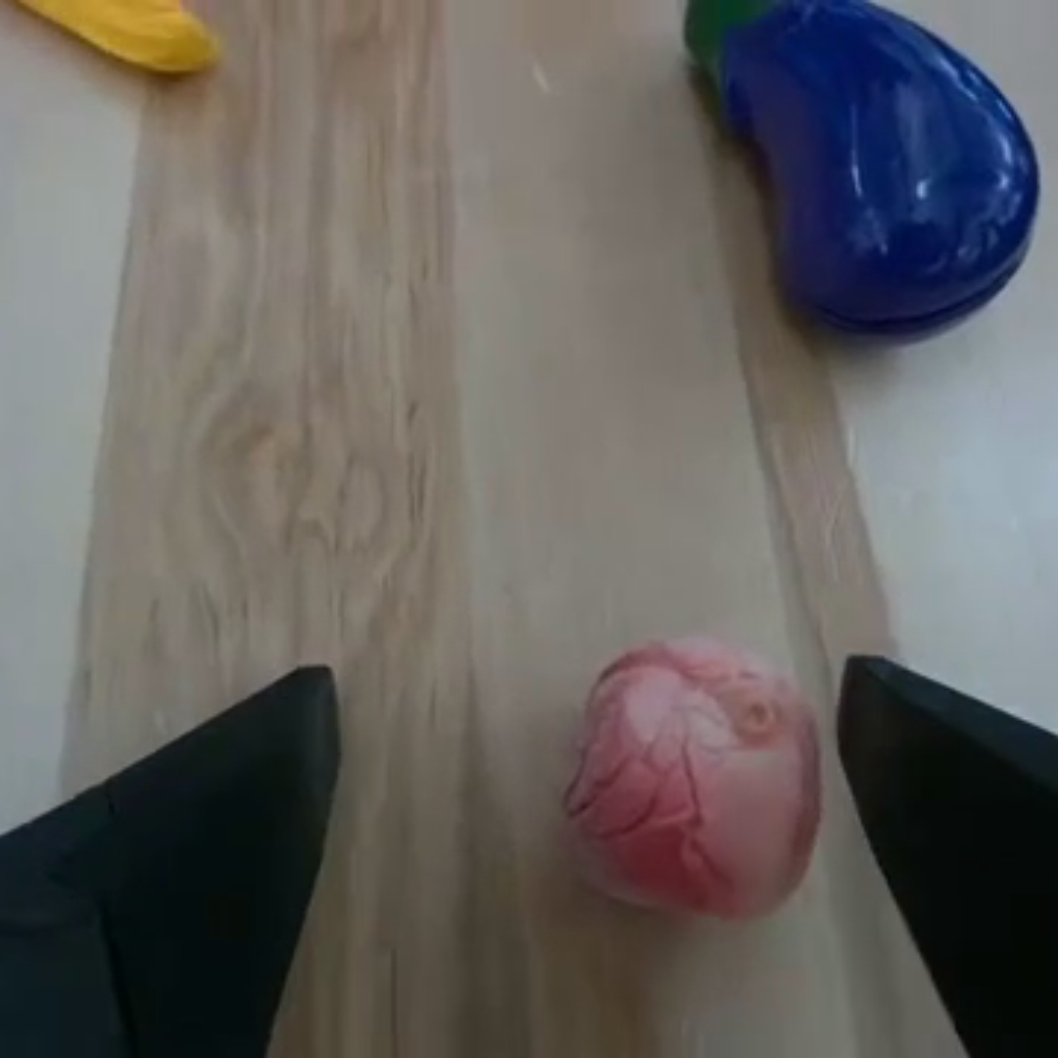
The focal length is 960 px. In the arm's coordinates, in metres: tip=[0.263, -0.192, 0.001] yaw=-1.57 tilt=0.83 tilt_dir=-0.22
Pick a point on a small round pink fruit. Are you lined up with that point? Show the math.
Small round pink fruit: pixel (697, 777)
Spot straight below the gripper: (582, 704)
Offset right in the image ≈ 0.008 m
Offset up in the image ≈ -0.010 m
Image right, in the arm's axes = (cos(yaw), sin(yaw)) = (cos(-1.57), sin(-1.57)) = (0.001, -1.000)
Image up, in the arm's axes = (-sin(yaw), cos(yaw)) = (1.000, 0.001)
Move = offset right * image right + offset up * image up = 0.008 * (0.001, -1.000) + (-0.010) * (1.000, 0.001) = (-0.010, -0.008) m
New position = tip + move = (0.263, -0.192) + (-0.010, -0.008) = (0.253, -0.200) m
Length of the move = sqrt((-0.010)^2 + (-0.008)^2) = 0.013 m
Lined up (within 0.02 m)? 0.013 < 0.02, so yes
